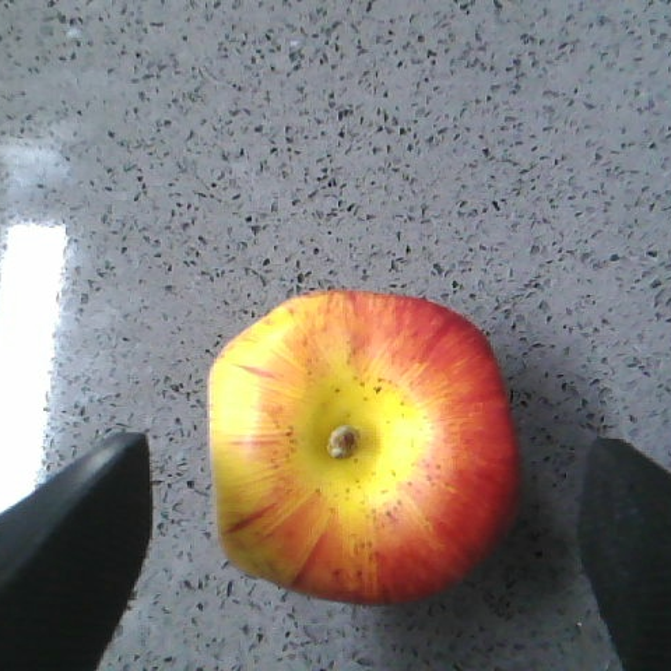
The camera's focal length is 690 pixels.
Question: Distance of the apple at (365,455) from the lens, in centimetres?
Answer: It's roughly 13.3 centimetres from the lens.

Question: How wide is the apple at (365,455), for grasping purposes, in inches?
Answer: I'd put it at 2.3 inches.

